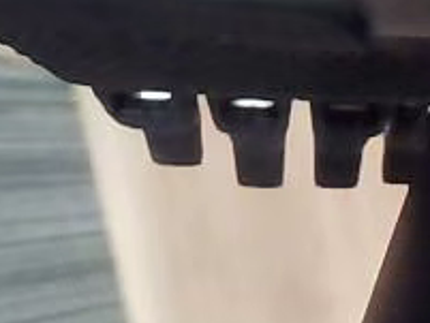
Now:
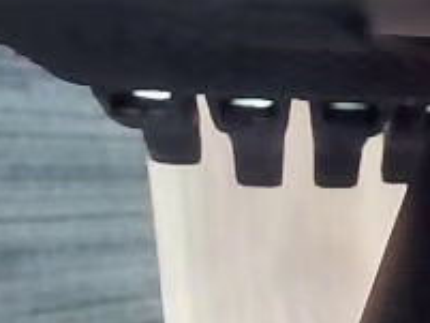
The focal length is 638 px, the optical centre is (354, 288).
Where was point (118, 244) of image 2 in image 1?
out of view
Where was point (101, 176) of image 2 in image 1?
[70, 274]
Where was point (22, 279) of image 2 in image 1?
out of view
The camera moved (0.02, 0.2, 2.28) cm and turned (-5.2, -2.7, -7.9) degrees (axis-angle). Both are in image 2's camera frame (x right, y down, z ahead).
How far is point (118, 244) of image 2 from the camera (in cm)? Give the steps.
Match in image 1: out of view, so can't triangulate
Depth ≈ 54.7 cm
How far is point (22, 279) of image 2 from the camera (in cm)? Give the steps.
Match in image 1: out of view, so can't triangulate
Depth ≈ 49.7 cm
